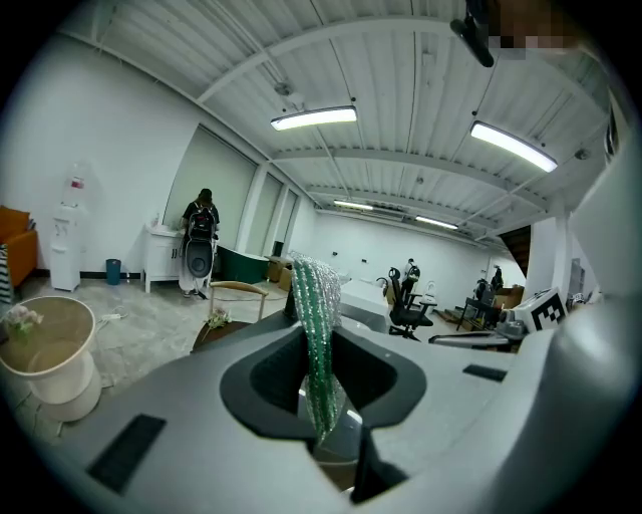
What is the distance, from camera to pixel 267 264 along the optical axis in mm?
3320

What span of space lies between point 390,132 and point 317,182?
2.72 meters

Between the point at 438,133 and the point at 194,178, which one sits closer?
the point at 438,133

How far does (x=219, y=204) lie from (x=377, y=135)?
3010 mm

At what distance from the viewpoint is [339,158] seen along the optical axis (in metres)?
2.45

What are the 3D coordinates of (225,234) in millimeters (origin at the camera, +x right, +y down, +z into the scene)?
(-1939, -409, 2827)

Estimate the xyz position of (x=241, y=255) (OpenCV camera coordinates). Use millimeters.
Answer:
(-1357, 23, 2471)

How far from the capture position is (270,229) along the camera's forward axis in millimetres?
4012

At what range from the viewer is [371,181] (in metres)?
3.32

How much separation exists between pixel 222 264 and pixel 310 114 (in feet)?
8.93

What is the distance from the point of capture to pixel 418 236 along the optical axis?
4432mm

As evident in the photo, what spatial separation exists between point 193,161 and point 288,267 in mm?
2817

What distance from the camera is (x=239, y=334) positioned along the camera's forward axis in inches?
14.64

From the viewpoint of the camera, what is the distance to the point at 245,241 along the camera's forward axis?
10.562 ft

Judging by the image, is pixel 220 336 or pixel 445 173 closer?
pixel 220 336

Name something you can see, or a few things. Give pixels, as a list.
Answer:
- cloth (318, 321)

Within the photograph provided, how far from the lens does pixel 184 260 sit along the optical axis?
5.416 ft
